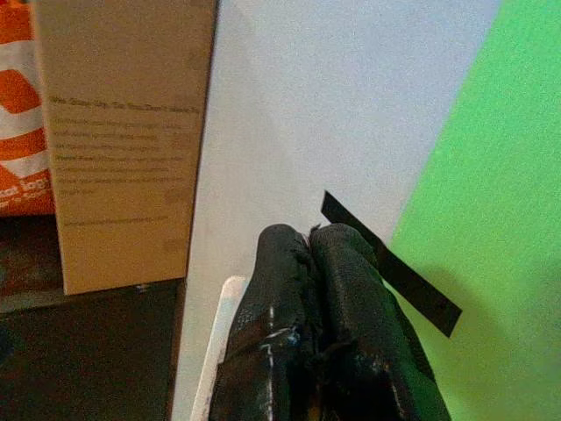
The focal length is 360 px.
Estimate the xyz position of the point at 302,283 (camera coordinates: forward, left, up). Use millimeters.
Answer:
(67, -5, -15)

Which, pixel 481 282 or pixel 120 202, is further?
pixel 120 202

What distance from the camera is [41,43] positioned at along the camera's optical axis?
35.1cm

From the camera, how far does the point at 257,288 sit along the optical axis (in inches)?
2.67

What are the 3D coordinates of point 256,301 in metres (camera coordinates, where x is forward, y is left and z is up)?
(0.065, 0.004, -0.018)

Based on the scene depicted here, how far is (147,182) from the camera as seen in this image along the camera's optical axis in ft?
1.529

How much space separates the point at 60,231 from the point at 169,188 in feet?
0.476

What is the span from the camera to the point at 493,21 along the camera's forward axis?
0.156 meters

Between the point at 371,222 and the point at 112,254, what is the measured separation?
402 millimetres

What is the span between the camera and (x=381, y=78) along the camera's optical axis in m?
0.215

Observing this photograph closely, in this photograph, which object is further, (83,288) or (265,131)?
(83,288)

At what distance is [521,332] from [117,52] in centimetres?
42.6

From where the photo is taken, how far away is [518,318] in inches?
5.98

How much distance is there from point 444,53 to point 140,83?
34.1cm

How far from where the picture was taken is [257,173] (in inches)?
14.06

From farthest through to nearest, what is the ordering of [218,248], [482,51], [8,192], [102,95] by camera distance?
1. [8,192]
2. [218,248]
3. [102,95]
4. [482,51]

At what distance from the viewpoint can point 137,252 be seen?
20.13 inches

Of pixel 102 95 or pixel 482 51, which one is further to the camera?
pixel 102 95

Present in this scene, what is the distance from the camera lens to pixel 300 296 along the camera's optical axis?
64mm

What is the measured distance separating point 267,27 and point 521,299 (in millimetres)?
294

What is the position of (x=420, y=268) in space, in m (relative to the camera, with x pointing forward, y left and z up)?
(0.195, -0.079, -0.035)

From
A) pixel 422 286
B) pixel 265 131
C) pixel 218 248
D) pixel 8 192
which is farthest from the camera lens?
pixel 8 192

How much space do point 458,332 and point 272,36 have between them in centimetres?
27.8
